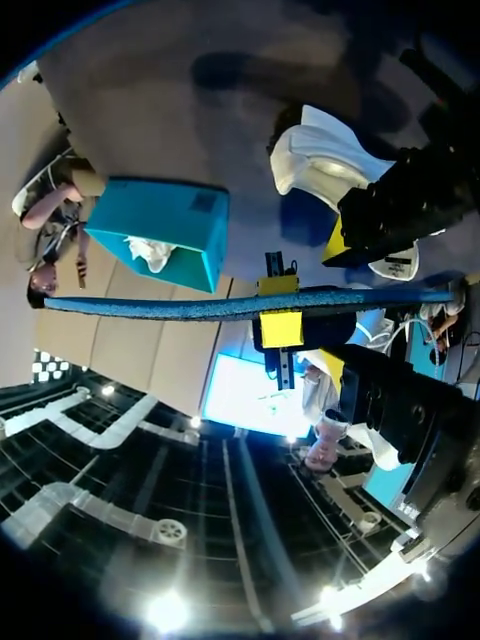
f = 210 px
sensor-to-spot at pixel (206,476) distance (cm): 366
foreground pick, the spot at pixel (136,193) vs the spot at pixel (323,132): spot at pixel (323,132)
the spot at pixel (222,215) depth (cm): 41
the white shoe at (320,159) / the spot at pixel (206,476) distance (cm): 551
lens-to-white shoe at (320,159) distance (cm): 16
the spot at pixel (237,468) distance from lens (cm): 420
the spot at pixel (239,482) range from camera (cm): 370
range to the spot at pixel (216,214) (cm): 37
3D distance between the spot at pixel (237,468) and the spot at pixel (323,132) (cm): 595
